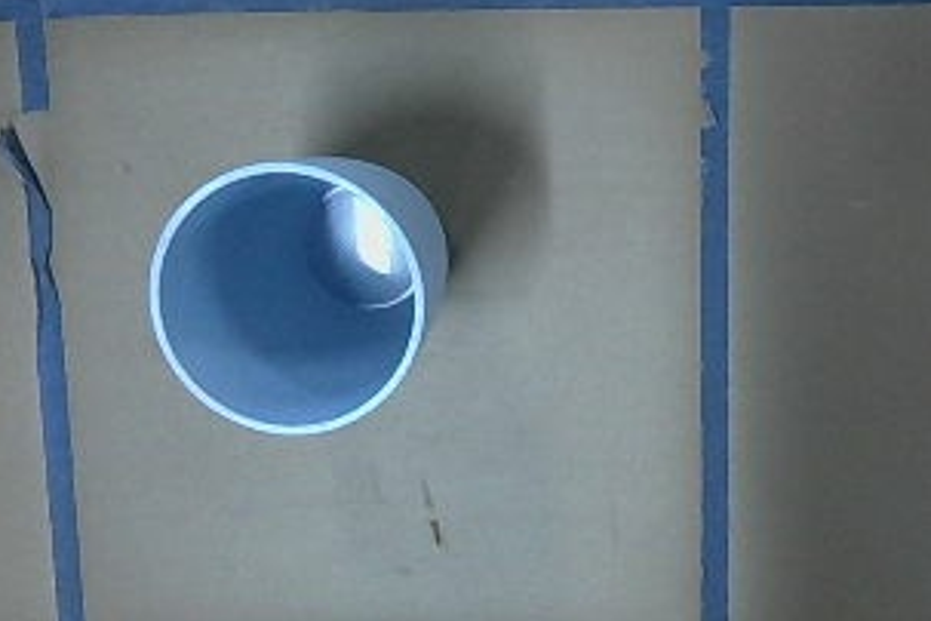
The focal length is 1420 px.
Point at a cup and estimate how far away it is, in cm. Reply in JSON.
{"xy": [296, 272], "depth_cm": 49.7}
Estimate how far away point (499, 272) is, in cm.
50.6
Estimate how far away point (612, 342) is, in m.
0.508
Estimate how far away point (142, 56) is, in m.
0.498
